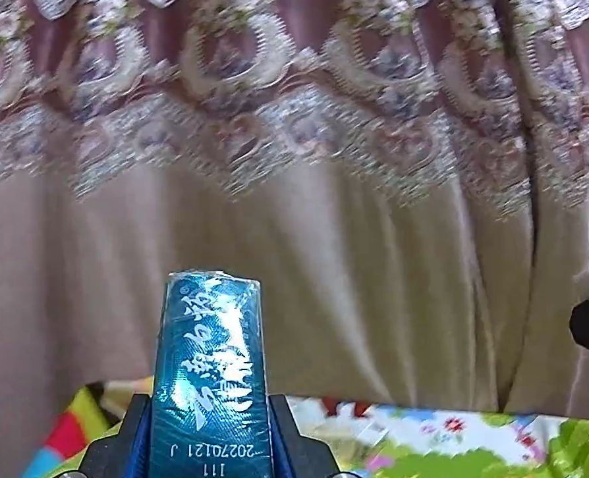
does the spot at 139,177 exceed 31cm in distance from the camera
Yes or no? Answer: Yes
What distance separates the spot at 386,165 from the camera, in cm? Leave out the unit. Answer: 68.4
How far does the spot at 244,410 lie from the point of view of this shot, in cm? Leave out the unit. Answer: 9.6
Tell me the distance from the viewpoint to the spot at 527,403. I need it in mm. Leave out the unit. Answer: 709
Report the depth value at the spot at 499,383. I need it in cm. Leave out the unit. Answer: 73.5
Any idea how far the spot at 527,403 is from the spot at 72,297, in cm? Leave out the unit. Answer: 93.0
